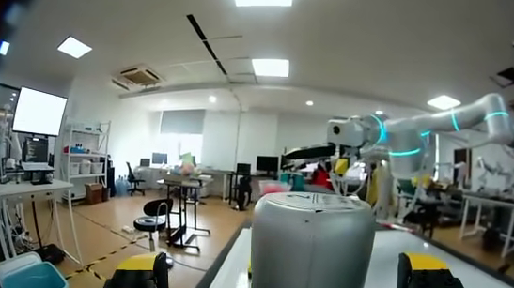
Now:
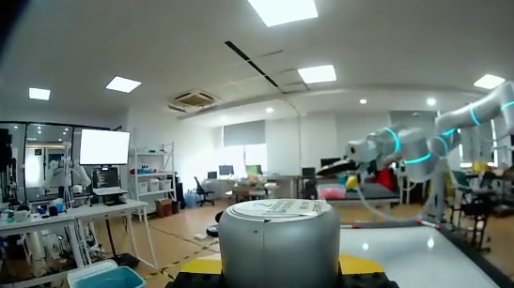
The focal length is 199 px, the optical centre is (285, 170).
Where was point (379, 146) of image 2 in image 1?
[365, 131]
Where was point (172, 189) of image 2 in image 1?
[103, 174]
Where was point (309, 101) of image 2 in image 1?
[255, 95]
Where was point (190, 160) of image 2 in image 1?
[124, 144]
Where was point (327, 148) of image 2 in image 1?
[265, 146]
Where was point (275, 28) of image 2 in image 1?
[243, 9]
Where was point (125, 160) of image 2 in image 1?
[58, 132]
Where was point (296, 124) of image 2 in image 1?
[236, 118]
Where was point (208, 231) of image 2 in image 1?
[135, 223]
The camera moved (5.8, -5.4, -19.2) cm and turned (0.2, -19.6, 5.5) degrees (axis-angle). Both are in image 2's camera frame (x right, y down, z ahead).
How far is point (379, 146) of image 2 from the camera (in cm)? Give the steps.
Same point in image 1: (365, 131)
Lens distortion: too large to triangulate
Depth by eye ≈ 59.5 cm
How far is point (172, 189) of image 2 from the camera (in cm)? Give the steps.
Same point in image 1: (103, 174)
Lens distortion: too large to triangulate
Depth by eye ≈ 431.5 cm
